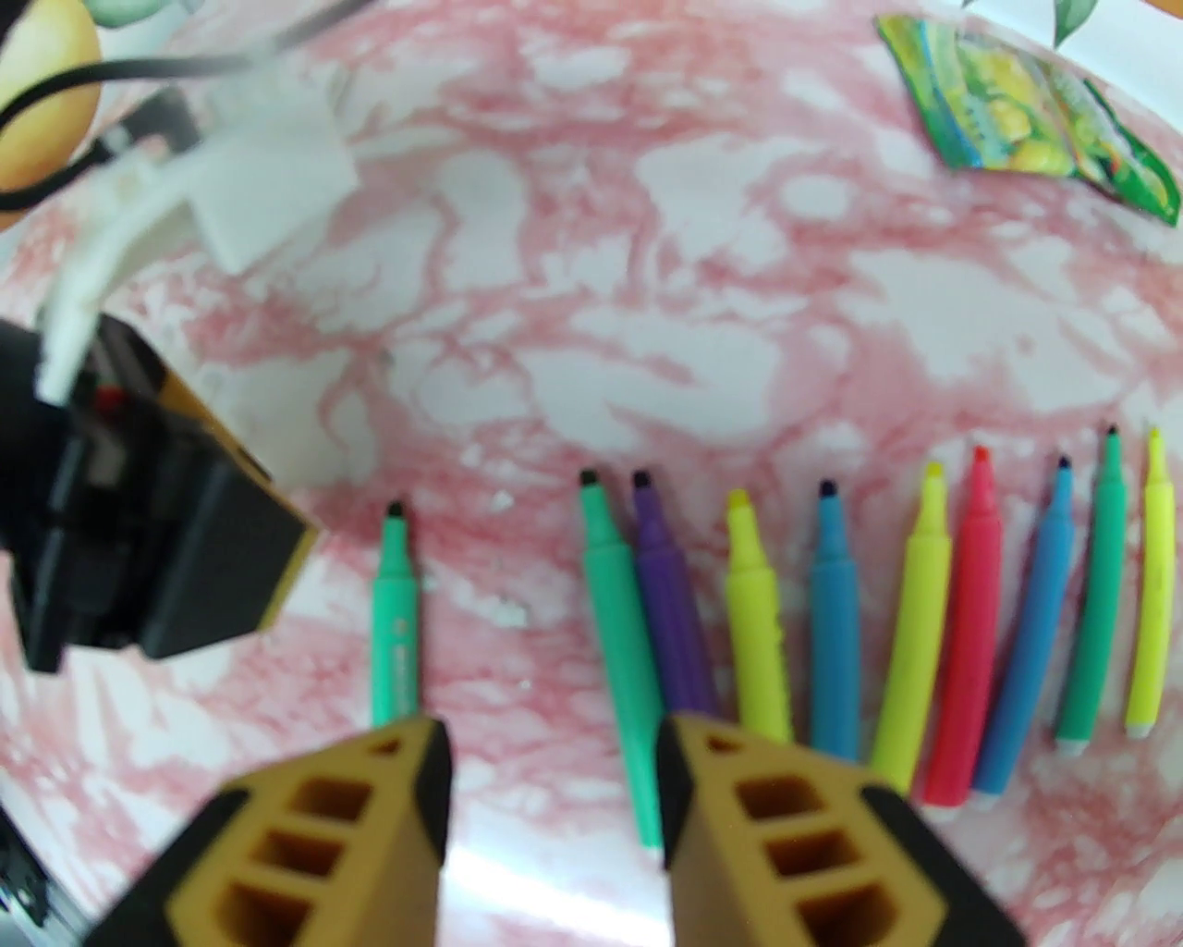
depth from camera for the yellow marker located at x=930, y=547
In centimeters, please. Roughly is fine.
Approximately 16 cm.
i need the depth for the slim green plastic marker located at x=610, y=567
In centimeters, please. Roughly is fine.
Approximately 18 cm.
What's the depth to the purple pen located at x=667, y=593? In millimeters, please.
Approximately 170 mm.
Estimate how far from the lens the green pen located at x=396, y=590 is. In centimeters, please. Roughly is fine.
Approximately 19 cm.
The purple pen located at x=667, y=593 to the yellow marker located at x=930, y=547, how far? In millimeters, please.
Approximately 82 mm.
